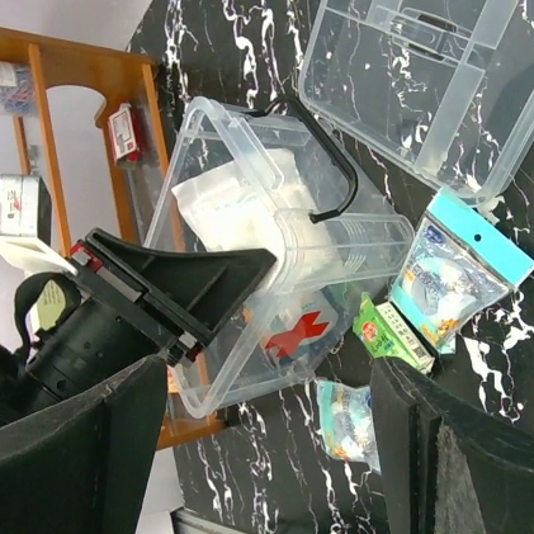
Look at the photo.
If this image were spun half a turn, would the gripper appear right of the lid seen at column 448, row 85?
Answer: Yes
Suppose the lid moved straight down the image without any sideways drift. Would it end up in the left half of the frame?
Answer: No
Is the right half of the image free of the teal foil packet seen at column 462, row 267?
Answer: No
